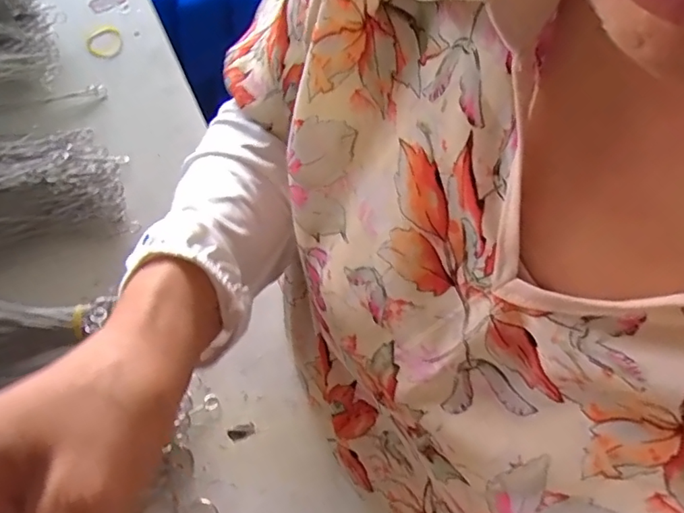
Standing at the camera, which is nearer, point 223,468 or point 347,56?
point 347,56

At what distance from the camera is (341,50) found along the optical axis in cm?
21.7

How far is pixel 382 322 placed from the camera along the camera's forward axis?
0.236 m

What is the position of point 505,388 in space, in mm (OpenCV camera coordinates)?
(63, 52, 213)

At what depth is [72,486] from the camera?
0.139m

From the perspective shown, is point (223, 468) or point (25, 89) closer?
point (223, 468)

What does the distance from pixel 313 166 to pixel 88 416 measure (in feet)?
0.480

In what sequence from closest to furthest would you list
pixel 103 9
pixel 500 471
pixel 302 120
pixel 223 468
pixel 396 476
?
1. pixel 500 471
2. pixel 302 120
3. pixel 396 476
4. pixel 223 468
5. pixel 103 9

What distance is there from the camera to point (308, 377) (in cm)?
34.4

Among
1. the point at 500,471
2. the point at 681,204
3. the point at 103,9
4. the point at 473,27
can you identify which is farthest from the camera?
the point at 103,9

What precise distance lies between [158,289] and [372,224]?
3.67 inches

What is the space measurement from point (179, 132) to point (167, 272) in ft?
1.001

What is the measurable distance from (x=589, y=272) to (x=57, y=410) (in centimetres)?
16.9

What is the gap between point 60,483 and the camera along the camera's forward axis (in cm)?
13.9

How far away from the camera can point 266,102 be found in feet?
1.003

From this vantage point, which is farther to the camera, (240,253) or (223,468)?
(223,468)

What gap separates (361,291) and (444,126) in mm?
82

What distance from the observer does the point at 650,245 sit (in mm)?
162

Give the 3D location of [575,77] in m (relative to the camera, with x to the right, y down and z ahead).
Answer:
(0.068, -0.053, 0.162)

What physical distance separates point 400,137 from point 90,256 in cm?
28.4

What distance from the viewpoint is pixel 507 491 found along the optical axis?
0.216m

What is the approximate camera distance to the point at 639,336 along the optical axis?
0.173m

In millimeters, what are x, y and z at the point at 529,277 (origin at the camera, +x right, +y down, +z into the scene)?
(63, 7, 185)
